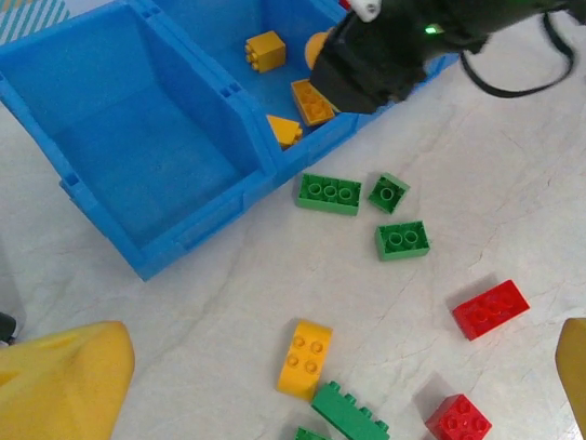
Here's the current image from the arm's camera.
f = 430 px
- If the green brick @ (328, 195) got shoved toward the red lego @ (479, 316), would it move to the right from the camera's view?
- Yes
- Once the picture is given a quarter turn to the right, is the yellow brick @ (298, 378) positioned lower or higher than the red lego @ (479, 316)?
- Higher
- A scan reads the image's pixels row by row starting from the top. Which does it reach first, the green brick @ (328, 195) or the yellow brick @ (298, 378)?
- The green brick
